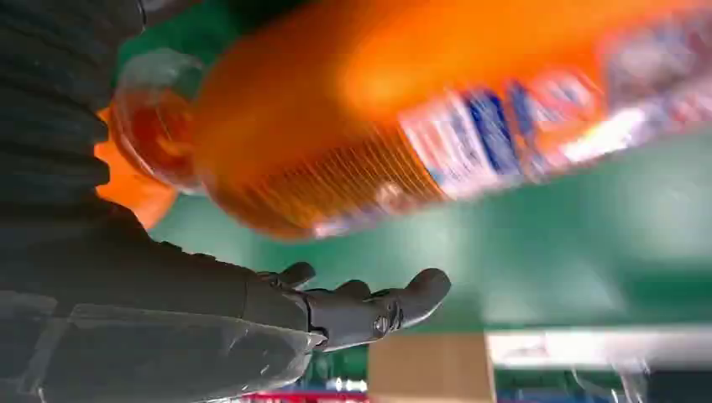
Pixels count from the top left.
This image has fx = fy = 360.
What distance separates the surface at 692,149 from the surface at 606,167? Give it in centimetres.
3.5

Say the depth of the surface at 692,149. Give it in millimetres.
173

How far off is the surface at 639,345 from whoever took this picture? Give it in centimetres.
53.3

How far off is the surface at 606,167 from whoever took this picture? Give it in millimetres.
191

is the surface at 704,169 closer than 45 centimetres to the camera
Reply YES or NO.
YES.

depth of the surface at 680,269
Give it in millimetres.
300

